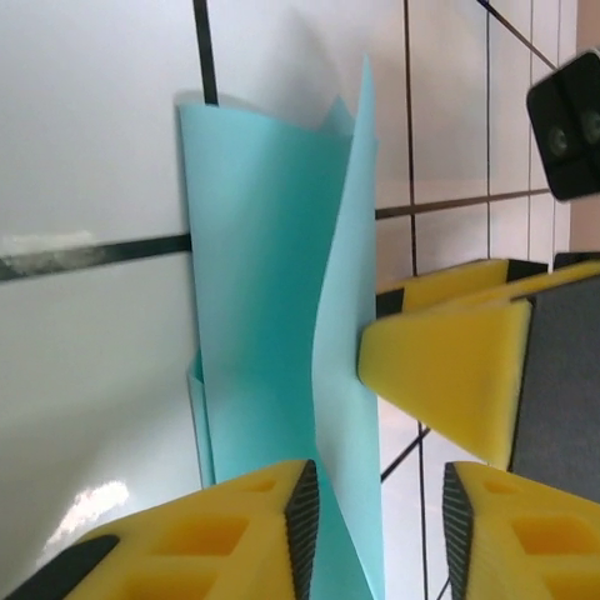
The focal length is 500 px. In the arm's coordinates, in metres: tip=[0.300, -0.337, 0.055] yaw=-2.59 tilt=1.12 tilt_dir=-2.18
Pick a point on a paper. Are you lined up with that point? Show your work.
Paper: at (264, 313)
Going straight down, the gripper lands at: (214, 442)
Offset right in the picture ≈ 0.016 m
Offset up in the picture ≈ 0.029 m
Picture right, in the arm's axes = (cos(yaw), sin(yaw)) = (cos(-2.59), sin(-2.59)) = (-0.852, -0.524)
Picture up, in the arm's axes = (-sin(yaw), cos(yaw)) = (0.524, -0.852)
Move = offset right * picture right + offset up * picture up = 0.016 * (-0.852, -0.524) + 0.029 * (0.524, -0.852) = (0.002, -0.033) m
Goal = tip + move = (0.300, -0.337) + (0.002, -0.033) = (0.302, -0.370) m
Distance to move = sqrt(0.002^2 + (-0.033)^2) = 0.033 m
Lined up (within 0.02 m)? 0.033 >= 0.02, so no
